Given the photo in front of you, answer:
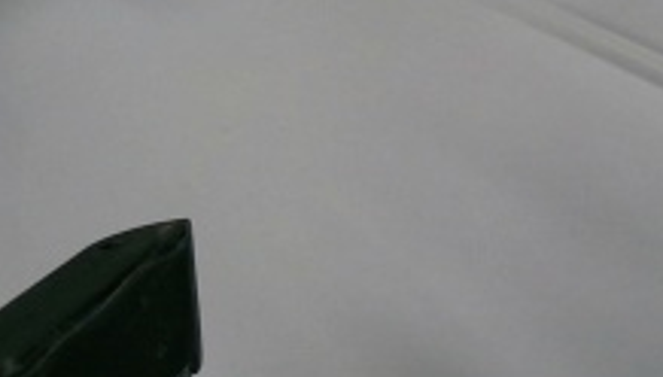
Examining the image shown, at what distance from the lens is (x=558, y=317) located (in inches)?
6.18

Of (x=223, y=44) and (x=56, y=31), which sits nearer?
(x=223, y=44)

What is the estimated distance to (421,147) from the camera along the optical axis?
0.20 m

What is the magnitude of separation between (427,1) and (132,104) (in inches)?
4.73

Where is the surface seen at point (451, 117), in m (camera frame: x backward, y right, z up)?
(-0.208, 0.039, 0.023)

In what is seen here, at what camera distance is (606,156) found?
0.584ft

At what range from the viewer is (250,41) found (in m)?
0.27

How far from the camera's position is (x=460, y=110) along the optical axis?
0.682ft

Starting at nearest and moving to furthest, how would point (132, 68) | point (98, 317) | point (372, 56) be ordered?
point (98, 317), point (372, 56), point (132, 68)

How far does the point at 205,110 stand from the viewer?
25.3 centimetres

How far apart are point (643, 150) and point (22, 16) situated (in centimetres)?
29.4

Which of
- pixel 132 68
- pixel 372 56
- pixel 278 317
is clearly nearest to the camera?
pixel 278 317

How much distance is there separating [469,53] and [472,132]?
0.04 meters

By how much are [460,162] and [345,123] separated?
46 mm

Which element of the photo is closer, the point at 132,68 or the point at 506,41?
the point at 506,41

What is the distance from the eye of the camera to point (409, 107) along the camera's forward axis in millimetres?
217

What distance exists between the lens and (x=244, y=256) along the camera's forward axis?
20.6 cm

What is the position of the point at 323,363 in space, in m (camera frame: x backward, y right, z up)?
(-0.175, -0.001, -0.046)

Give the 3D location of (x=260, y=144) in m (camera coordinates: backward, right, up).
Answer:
(-0.232, -0.023, 0.015)

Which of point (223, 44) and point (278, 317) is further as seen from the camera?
point (223, 44)

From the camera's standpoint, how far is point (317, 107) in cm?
23.2

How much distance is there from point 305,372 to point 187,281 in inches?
3.86
